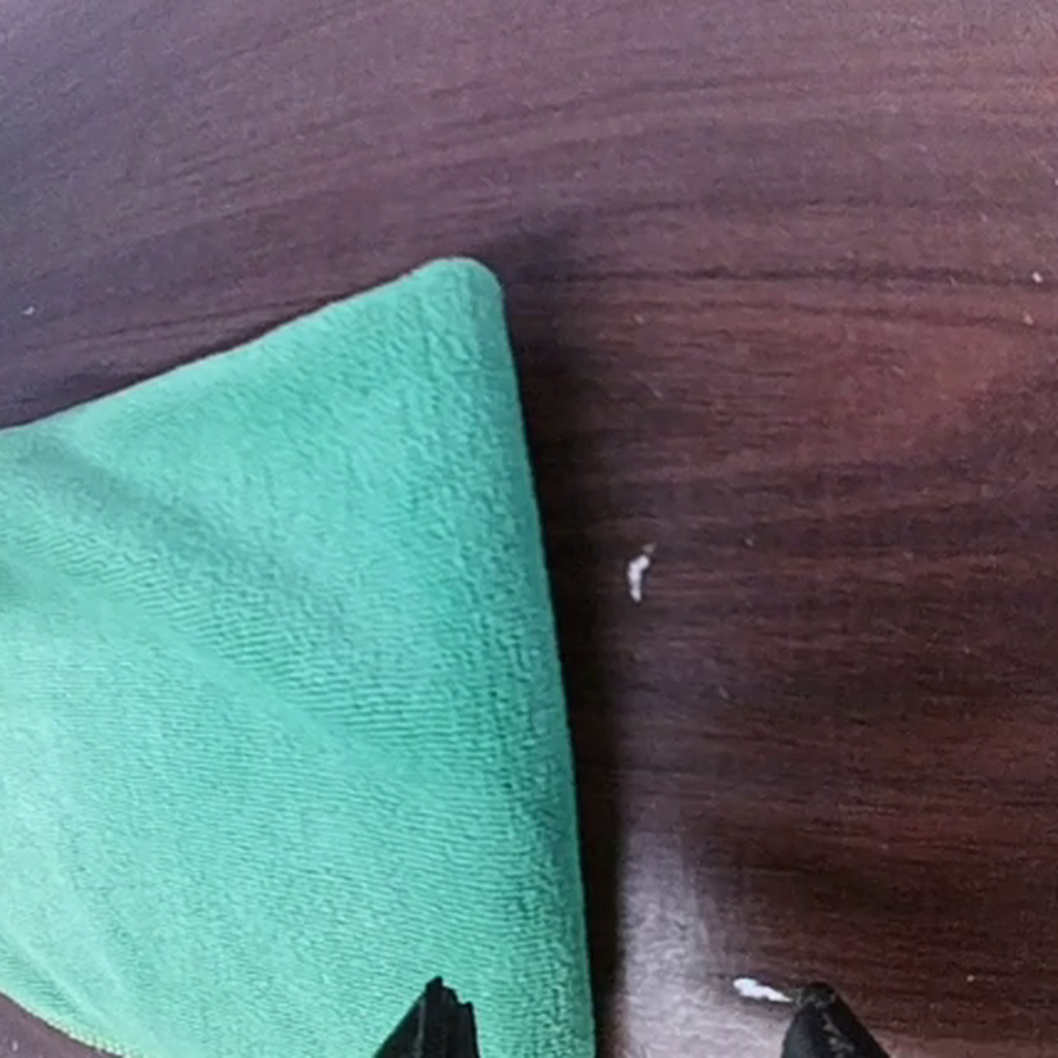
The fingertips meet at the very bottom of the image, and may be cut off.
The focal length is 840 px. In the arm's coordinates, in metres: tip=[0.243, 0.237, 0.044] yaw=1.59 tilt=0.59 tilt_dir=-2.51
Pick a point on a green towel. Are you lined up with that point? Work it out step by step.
Green towel: at (208, 762)
Going straight down, the gripper lands at: (703, 935)
Gap right in the image ≈ -0.088 m
Gap up in the image ≈ 0.025 m
Image right, in the arm's axes = (cos(yaw), sin(yaw)) = (cos(1.59), sin(1.59)) = (-0.019, 1.000)
Image up, in the arm's axes = (-sin(yaw), cos(yaw)) = (-1.000, -0.019)
Move = gap right · image right + gap up · image up = -0.088 · (-0.019, 1.000) + 0.025 · (-1.000, -0.019) = (-0.023, -0.088) m
New position = tip + move = (0.243, 0.237) + (-0.023, -0.088) = (0.220, 0.149) m
Distance to move = √((-0.023)² + (-0.088)²) = 0.091 m
Lined up (within 0.02 m)? 0.091 ≥ 0.02, so no
